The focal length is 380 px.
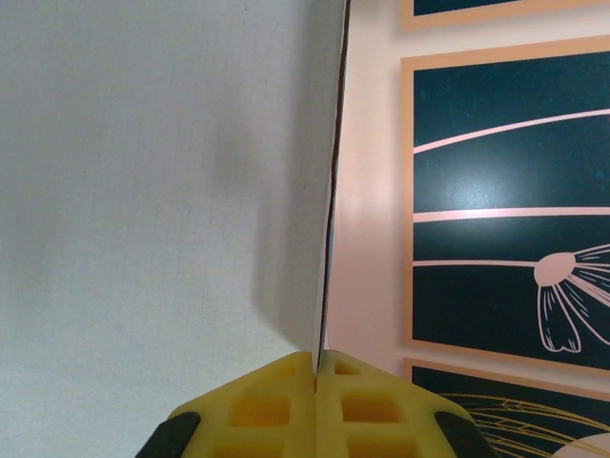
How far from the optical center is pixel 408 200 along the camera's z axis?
0.389 m

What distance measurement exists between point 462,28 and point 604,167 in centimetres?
16.8

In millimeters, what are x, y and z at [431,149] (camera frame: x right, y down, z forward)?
(121, -80, 359)

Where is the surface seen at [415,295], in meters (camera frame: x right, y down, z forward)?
(0.128, 0.072, 0.435)

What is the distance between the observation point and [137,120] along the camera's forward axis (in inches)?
7.67

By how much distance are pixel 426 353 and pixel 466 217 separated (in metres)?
0.188

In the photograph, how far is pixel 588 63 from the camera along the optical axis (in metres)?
0.290

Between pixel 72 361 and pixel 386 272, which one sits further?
pixel 386 272

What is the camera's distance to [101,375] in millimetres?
183

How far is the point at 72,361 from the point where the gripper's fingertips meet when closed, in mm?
133

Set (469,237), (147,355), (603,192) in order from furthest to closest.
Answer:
(469,237), (603,192), (147,355)

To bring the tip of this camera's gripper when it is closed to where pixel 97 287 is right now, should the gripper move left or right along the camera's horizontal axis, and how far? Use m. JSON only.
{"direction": "left", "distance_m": 0.101}

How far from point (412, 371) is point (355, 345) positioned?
78 millimetres

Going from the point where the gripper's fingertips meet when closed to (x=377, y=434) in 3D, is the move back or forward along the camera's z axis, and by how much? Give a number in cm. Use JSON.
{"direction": "back", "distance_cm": 3.6}

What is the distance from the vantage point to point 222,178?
267 millimetres

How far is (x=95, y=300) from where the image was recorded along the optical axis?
178mm

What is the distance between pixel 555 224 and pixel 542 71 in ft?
0.453

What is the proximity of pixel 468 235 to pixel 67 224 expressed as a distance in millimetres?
348

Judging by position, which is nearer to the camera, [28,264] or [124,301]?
[28,264]

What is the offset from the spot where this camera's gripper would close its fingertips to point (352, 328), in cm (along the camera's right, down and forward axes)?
(6.0, 9.0, 39.6)

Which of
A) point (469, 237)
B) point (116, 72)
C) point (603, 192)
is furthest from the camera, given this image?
point (469, 237)

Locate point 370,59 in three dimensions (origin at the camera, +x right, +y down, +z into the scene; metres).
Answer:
(0.060, -0.159, 0.344)

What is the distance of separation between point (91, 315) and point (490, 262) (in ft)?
1.183

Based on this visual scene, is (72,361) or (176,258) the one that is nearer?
(72,361)

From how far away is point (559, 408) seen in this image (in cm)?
43.1

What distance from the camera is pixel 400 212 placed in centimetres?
39.8

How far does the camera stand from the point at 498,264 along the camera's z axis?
1.262 feet
